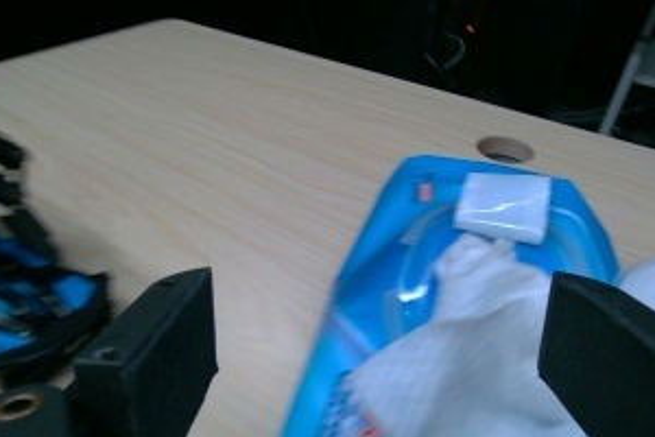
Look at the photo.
How about the white tissue located at (503, 204), does it exceed 20 mm across?
yes
Estimate how far from the lens the white tissue located at (503, 204) is.
204 mm
